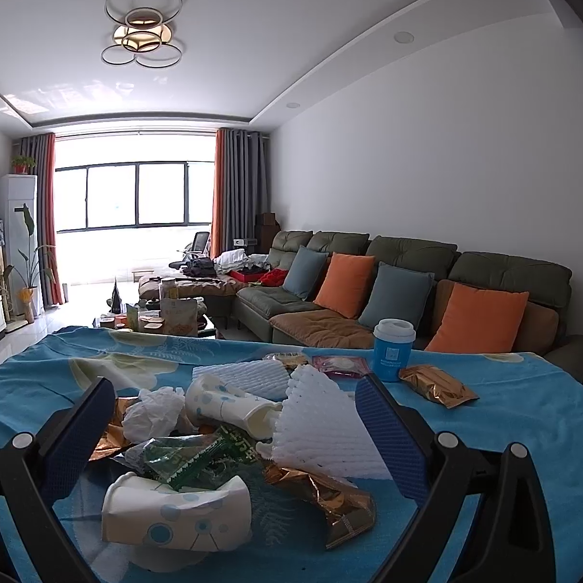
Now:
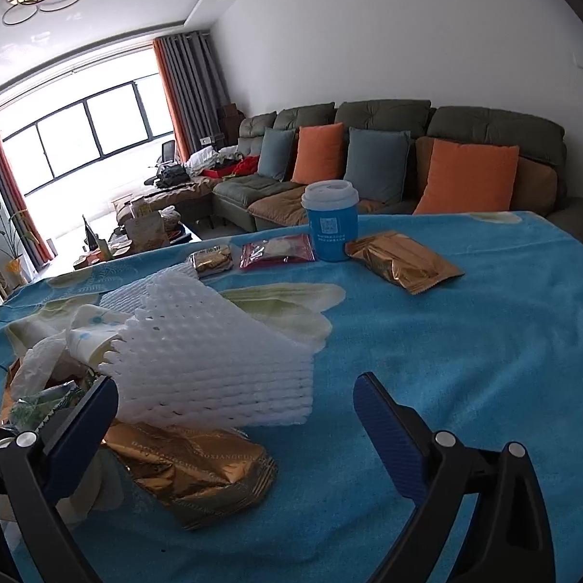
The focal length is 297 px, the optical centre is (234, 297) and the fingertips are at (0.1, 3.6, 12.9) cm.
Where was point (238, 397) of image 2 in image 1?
[361, 457]
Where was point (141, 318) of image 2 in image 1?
[295, 396]
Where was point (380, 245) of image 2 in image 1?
[424, 373]
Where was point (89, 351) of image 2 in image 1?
[244, 413]
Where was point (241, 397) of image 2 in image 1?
[362, 457]
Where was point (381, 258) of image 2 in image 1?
[425, 383]
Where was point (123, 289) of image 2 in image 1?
[216, 367]
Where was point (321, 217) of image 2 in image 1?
[388, 346]
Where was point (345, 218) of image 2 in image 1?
[404, 350]
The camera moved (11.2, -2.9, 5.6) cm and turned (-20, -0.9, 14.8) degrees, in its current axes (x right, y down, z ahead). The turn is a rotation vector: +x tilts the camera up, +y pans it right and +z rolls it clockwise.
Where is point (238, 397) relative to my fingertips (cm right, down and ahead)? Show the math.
Match in image 1: (361, 457)
Lens distortion: too large to triangulate
Depth by eye ≈ 14.5 cm
Right of the camera ≈ 0.2 cm
Down from the camera ≈ 5.1 cm
From the fingertips = (right, down, depth) − fingertips = (0.2, 5.1, 14.5) − (0.1, 3.6, 12.9) = (0.1, 1.5, 1.6) cm
Would the fingertips close on that exact spot? maybe
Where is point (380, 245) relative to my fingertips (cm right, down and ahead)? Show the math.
Match in image 1: (424, 373)
Lens distortion: too large to triangulate
Depth by eye ≈ 26.0 cm
Right of the camera ≈ 14.2 cm
Down from the camera ≈ -5.0 cm
From the fingertips = (right, down, depth) − fingertips = (14.2, -5.0, 26.0) − (0.1, 3.6, 12.9) = (14.1, -8.6, 13.1) cm
Would the fingertips close on that exact spot? no
